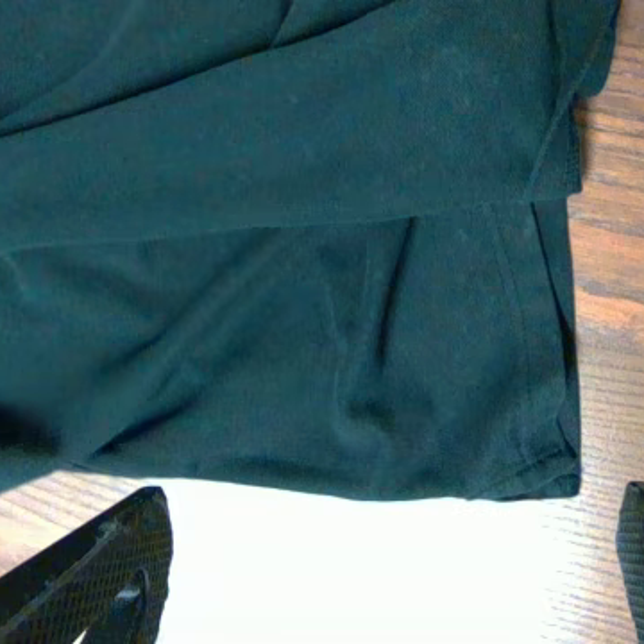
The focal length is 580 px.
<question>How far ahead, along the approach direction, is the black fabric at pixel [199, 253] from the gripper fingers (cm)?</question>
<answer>About 18.4 cm.</answer>
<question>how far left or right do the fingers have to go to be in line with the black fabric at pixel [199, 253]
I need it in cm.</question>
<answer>Looks like 8.9 cm to the left.</answer>
